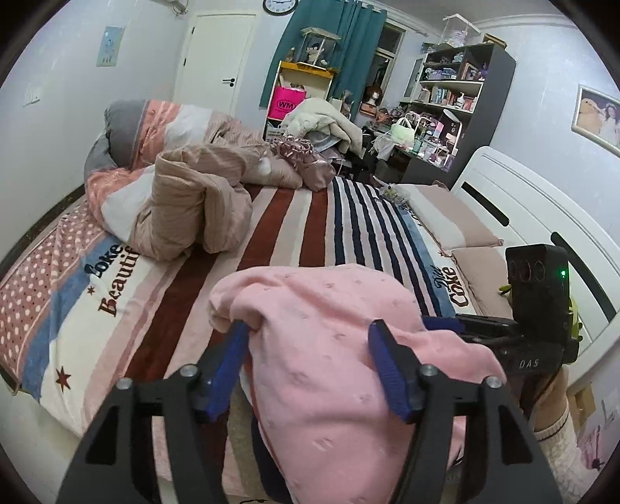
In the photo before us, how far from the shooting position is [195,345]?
0.383 m

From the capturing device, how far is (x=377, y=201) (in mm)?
1244

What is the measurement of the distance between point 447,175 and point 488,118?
60.8 centimetres

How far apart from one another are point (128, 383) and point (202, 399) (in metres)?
0.032

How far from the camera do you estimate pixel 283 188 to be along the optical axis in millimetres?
1007

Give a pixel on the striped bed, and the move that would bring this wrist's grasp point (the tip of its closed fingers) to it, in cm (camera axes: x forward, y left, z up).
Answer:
(294, 216), offset (72.3, 5.3, 19.9)

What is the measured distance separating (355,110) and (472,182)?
1.851 metres

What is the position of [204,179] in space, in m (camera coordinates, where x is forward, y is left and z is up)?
(0.392, 0.195, 0.154)

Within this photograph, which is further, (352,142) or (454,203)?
(352,142)

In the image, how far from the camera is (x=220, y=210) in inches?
18.29

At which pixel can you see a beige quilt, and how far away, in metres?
(193, 209), 0.423 metres

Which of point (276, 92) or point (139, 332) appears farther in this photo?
point (276, 92)

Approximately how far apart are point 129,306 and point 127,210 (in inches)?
11.02

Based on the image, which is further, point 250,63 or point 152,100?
point 250,63

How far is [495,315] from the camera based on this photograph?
0.631m

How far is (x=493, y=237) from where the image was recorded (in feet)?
3.270

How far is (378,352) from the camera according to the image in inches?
4.08

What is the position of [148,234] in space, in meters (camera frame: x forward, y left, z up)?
(0.461, 0.375, 0.064)

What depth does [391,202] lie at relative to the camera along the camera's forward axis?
1289 millimetres
